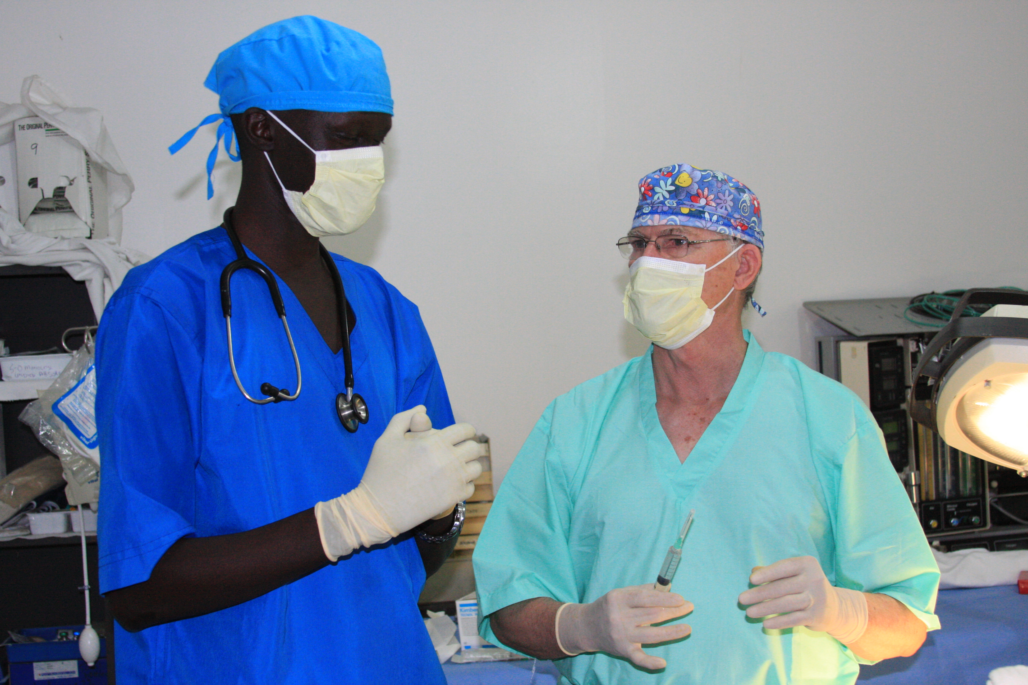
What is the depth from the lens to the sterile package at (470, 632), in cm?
203.7
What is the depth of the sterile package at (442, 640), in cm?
207.0
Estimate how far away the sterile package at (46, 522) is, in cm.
209.2
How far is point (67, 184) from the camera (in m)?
2.27
